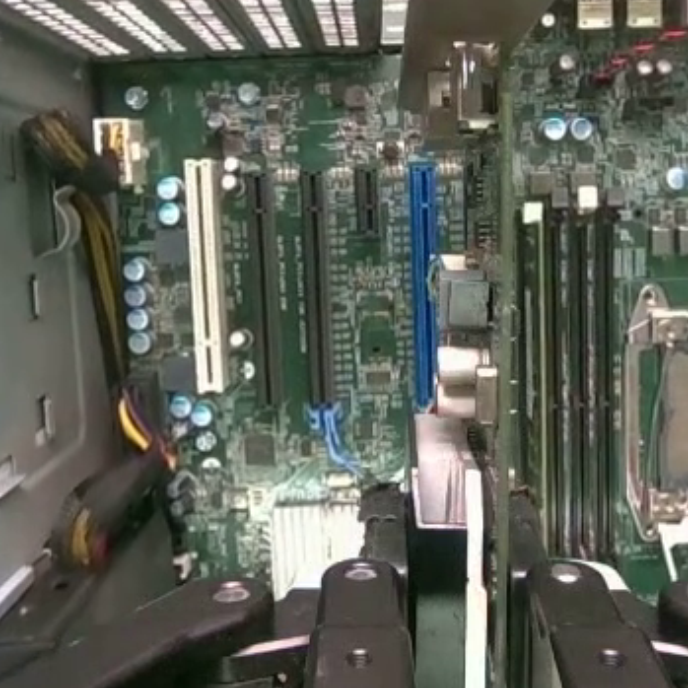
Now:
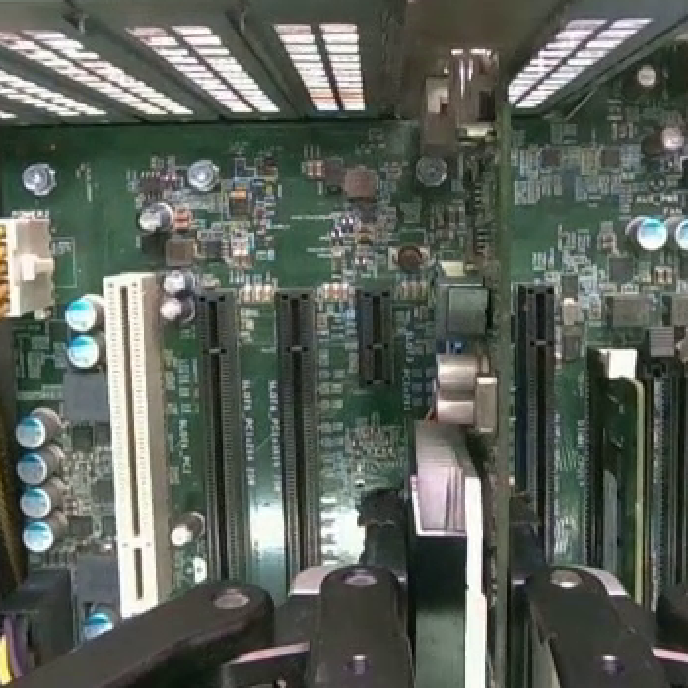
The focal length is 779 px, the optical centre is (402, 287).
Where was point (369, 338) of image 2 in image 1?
[363, 201]
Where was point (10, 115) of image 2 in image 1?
[125, 50]
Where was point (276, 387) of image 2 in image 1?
[301, 239]
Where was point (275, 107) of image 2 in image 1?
[299, 43]
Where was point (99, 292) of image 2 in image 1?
[179, 173]
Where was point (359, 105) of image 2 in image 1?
[354, 42]
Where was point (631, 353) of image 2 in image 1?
[538, 205]
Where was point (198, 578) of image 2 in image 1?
[247, 376]
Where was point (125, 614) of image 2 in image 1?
[200, 391]
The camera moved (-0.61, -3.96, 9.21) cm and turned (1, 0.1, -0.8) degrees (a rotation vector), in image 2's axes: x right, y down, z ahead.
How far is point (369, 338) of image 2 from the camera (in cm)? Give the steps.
Match in image 1: (363, 201)
Lens distortion: small
With the camera's turn undone = (363, 201) rotated by (-1, -0.1, 0.8) degrees = (363, 214)
Parallax in y = 214 - 338 = -124 px
Pixels from centre = 214 - 287 = -73 px
Depth = (focal length * move down - pixels from centre * move ahead) / parallax = (779 * (-3.96) - (-73) * 9.21) / (-124) = (-3084.84 - (-672.33)) / (-124) = -2412.51 / (-124) = 19.5 cm
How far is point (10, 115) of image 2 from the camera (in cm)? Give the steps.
Match in image 1: (125, 50)
Lens distortion: small
With the camera's turn undone = (125, 50) rotated by (-1, -0.1, 0.8) degrees = (128, 61)
Parallax in x = 128 - 10 = 118 px
Pixels from centre = 128 - 402 = -274 px
Depth = (focal length * move right - pixels from centre * move ahead) / parallax = (779 * (-0.61) - (-274) * 9.21) / 118 = (-475.19 - (-2523.54)) / 118 = 2048.35 / 118 = 17.4 cm
